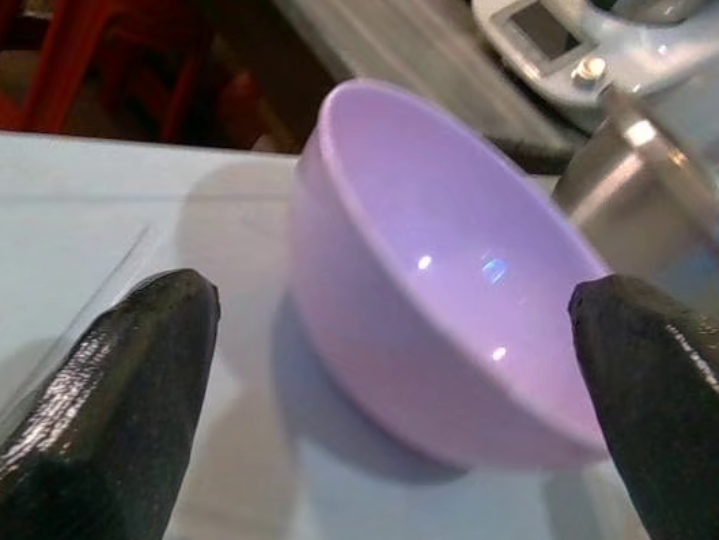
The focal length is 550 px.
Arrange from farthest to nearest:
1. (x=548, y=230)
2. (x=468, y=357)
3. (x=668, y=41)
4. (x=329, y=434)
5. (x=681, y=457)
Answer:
(x=668, y=41), (x=548, y=230), (x=329, y=434), (x=468, y=357), (x=681, y=457)

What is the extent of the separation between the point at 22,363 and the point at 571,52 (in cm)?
74.0

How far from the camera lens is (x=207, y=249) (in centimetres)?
17.4

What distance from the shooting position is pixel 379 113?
184 millimetres

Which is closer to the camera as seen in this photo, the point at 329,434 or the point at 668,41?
the point at 329,434

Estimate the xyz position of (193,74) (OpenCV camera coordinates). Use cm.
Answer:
(-29.7, -35.2, 99.4)

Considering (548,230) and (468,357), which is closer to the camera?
(468,357)

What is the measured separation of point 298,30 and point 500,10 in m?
0.414

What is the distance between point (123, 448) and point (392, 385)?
8.8 cm

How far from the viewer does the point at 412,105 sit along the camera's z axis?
0.190 m

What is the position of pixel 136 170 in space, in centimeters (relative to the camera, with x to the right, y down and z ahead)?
(-7.2, -3.2, 17.9)

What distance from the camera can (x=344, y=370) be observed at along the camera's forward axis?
156 millimetres

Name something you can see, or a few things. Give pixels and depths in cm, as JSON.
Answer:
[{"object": "bowl", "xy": [439, 331], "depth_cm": 11.8}]

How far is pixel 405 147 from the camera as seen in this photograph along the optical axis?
0.201 m

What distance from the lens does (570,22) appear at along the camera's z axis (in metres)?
0.720

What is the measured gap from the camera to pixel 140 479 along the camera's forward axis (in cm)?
6.7

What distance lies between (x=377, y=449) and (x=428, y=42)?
1.512 ft

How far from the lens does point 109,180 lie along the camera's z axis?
16.9 centimetres
